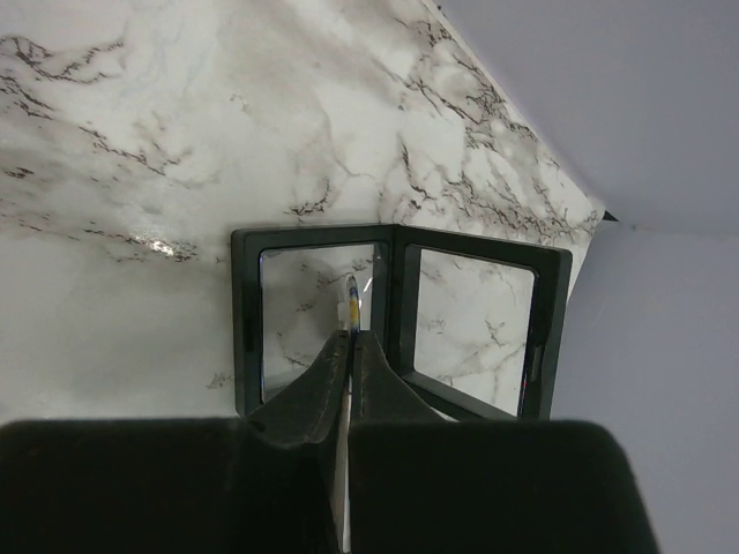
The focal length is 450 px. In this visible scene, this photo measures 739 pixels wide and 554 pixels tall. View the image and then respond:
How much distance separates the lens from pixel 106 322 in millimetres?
132

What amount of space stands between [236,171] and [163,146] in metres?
0.023

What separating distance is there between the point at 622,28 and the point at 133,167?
181 mm

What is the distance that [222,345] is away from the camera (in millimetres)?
156

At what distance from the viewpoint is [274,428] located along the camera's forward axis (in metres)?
0.072

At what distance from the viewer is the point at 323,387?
9.4cm

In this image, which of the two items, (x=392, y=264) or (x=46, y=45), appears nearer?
(x=46, y=45)

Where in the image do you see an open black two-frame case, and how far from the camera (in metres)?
(398, 317), 0.185 metres

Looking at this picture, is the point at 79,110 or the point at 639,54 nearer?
the point at 79,110

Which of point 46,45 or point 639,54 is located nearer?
point 46,45

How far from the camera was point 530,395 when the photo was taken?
0.141 meters

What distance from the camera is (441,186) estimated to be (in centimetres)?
20.8

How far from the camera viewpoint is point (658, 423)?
0.297 m

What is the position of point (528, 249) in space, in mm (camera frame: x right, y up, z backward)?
(48, 9, -138)

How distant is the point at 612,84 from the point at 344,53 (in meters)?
0.125

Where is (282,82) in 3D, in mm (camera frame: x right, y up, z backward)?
(-30, 65, -150)

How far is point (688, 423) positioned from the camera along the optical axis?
0.286 metres

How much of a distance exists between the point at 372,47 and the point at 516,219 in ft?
0.416
